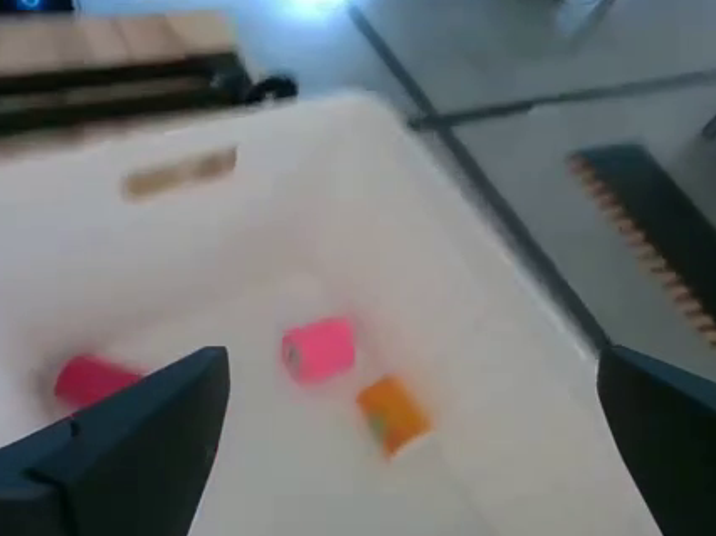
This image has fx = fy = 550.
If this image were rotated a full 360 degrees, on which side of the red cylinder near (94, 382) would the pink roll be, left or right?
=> Right
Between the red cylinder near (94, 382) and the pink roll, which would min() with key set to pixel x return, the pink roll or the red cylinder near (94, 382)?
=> The red cylinder
